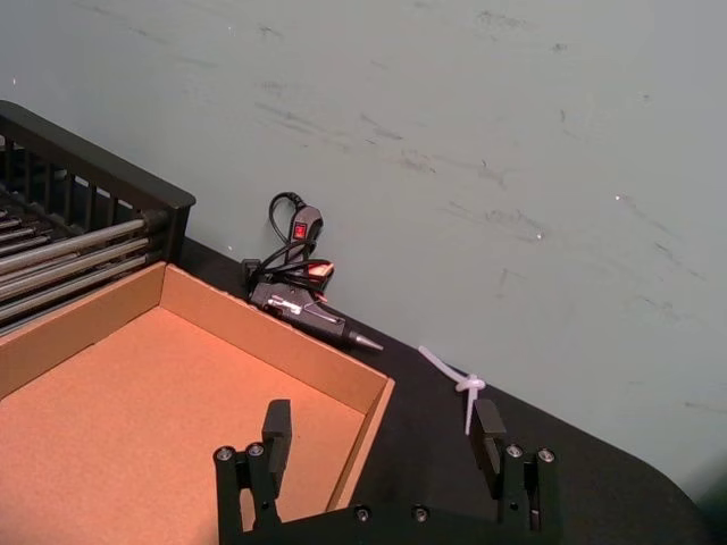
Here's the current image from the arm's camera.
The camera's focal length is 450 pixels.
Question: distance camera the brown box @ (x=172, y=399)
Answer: About 28.8 centimeters

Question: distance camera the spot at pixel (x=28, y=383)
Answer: About 26.2 centimeters

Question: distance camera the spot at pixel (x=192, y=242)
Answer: About 47.1 centimeters

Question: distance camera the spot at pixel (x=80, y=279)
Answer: About 28.4 centimeters

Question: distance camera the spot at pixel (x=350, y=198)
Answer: About 40.2 centimeters

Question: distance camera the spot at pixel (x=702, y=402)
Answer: About 37.7 centimeters

